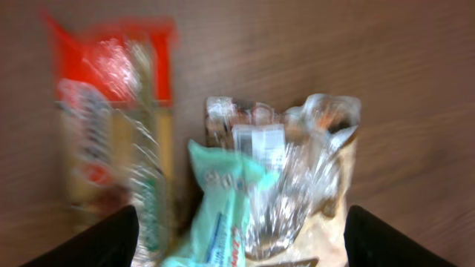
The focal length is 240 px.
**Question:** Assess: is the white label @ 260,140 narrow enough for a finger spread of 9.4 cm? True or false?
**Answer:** true

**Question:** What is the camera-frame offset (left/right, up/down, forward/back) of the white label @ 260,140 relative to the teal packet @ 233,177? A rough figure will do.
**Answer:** right 3 cm / up 3 cm / forward 2 cm

